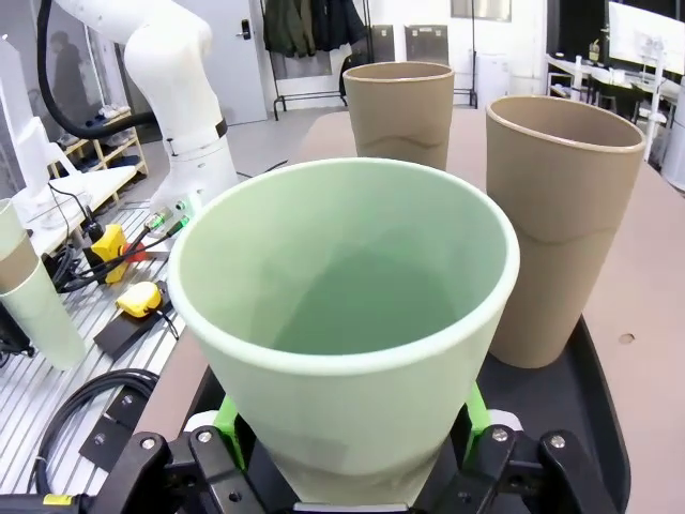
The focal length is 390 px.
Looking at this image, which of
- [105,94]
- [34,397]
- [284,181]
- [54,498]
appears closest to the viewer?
[284,181]

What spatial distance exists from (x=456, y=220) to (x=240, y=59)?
4.000m

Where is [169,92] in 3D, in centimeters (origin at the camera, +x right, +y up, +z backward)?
(-25.7, 26.5, -49.0)

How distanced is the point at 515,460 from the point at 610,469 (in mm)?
144

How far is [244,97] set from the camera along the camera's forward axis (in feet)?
11.839

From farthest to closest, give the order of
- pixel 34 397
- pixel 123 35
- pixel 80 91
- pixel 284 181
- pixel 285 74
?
pixel 285 74 → pixel 80 91 → pixel 123 35 → pixel 34 397 → pixel 284 181

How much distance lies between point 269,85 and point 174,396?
4.022 m

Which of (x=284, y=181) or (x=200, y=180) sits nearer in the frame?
(x=284, y=181)

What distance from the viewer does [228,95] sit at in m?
3.608

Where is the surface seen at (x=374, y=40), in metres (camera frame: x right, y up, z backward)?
(0.296, 2.288, -3.351)

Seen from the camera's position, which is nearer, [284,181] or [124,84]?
[284,181]

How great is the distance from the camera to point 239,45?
3253 millimetres

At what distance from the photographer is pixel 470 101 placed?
141.53 inches

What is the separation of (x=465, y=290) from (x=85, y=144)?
3.251 m

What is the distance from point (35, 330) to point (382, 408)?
1.737 feet

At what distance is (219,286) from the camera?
0.106 m

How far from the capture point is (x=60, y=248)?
25.65 inches

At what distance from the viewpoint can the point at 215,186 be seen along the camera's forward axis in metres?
0.626

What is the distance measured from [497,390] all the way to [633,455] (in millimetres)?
104

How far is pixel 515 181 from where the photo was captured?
0.162m

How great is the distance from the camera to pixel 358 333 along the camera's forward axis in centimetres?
15.1

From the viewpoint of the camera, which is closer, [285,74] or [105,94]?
[105,94]

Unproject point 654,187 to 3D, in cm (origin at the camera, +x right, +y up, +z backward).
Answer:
(44.1, 12.0, -41.7)
